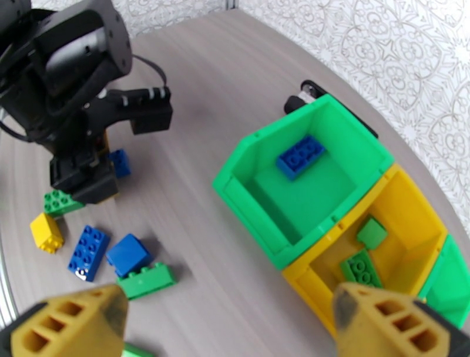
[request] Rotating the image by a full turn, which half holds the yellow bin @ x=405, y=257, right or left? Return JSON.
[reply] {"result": "right"}
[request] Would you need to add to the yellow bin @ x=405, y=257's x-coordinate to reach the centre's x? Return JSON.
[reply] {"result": "no"}
